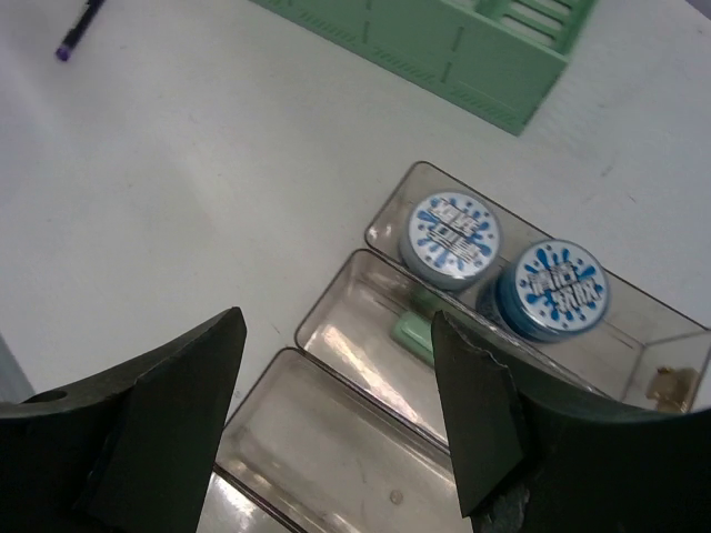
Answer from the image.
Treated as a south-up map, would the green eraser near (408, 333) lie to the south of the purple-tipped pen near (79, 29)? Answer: no
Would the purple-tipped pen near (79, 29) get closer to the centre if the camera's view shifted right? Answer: no
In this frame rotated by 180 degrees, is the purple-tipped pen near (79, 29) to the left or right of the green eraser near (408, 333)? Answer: right
